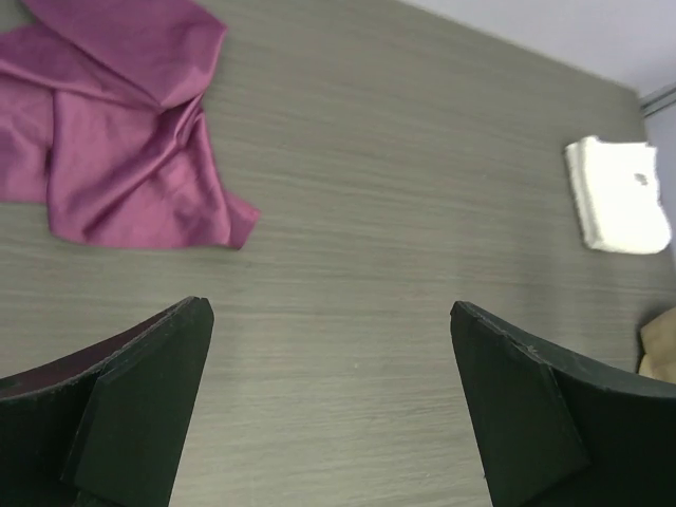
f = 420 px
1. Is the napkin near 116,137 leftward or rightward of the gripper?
The answer is left.
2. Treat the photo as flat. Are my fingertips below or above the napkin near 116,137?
In the photo, the fingertips are below the napkin near 116,137.
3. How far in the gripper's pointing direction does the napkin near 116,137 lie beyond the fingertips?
I'd say 0.257 meters.
